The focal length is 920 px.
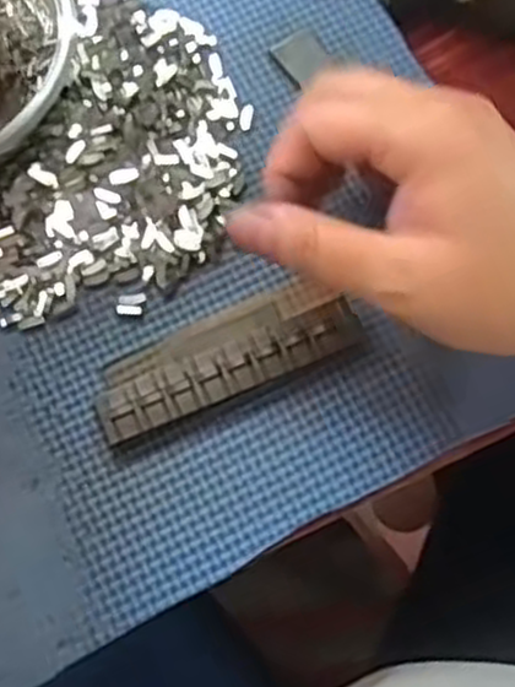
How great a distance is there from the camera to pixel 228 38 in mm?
381

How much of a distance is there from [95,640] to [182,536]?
0.151ft

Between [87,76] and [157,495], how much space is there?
0.538ft

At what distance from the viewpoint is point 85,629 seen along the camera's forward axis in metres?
0.317

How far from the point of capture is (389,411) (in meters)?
0.349

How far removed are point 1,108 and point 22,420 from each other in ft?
0.385

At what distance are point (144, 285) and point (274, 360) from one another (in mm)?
57

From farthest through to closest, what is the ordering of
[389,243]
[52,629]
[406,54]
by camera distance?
[406,54] → [52,629] → [389,243]

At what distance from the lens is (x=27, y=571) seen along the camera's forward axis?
31.9 cm

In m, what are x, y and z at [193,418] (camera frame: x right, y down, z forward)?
(-0.024, 0.027, 0.336)

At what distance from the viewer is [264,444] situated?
0.339 m

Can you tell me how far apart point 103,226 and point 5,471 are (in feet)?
0.324

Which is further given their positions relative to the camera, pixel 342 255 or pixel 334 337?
pixel 334 337

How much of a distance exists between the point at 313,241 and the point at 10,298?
0.123 meters

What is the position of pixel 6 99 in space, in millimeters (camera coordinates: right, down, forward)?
(-95, -92, 335)

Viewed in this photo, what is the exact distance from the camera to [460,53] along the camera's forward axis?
0.396 metres

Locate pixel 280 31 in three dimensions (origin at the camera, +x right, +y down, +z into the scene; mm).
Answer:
(9, -131, 384)

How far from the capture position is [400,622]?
23.90 inches

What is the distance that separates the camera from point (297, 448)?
0.340 metres

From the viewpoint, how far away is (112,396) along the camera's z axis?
32.7 cm

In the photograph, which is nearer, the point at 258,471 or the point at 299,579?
the point at 258,471

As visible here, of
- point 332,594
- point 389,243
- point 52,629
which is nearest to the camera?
point 389,243
